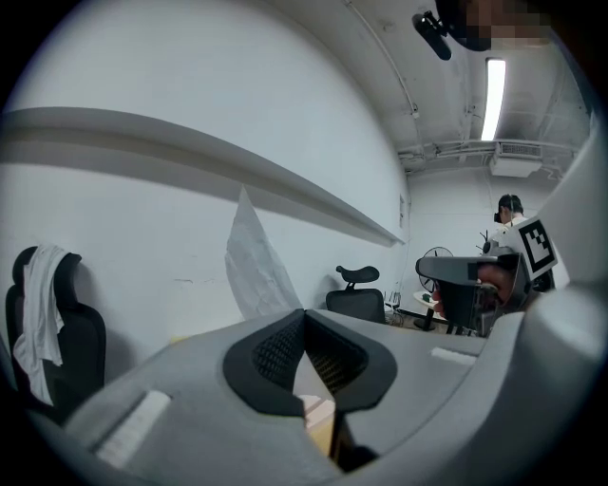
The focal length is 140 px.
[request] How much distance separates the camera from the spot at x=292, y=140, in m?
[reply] I'd say 0.569 m.
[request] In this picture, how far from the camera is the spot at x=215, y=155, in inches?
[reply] The depth is 18.4 in.
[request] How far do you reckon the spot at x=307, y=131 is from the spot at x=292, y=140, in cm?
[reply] Straight line: 14.2 cm.
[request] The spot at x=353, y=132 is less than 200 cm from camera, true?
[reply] yes
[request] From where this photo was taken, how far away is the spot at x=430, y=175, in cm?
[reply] Close to 264.5 cm.
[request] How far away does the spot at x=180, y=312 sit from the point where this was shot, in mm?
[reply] The camera is 439 mm from the spot at x=180, y=312.
